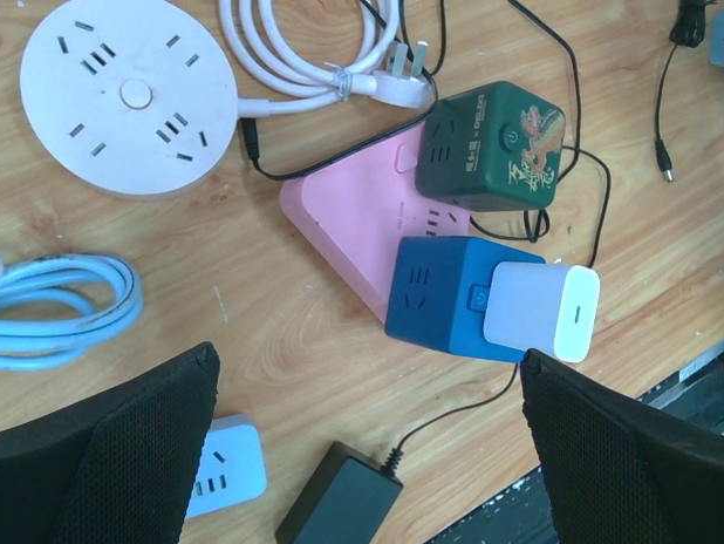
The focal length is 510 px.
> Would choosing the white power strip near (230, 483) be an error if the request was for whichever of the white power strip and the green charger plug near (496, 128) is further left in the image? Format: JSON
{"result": "no"}
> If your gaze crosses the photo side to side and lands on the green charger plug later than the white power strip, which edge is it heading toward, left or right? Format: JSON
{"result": "right"}
